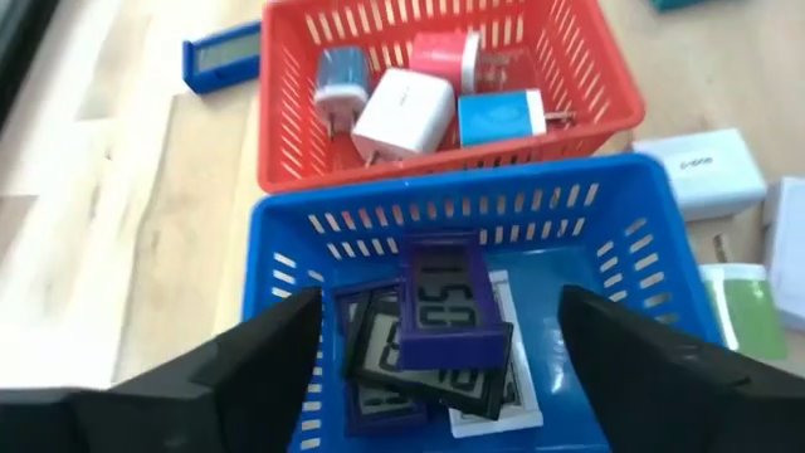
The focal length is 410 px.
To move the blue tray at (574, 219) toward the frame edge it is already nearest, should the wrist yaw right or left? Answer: left
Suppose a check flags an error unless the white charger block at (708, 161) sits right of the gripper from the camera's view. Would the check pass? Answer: yes
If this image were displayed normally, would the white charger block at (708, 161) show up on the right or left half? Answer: right
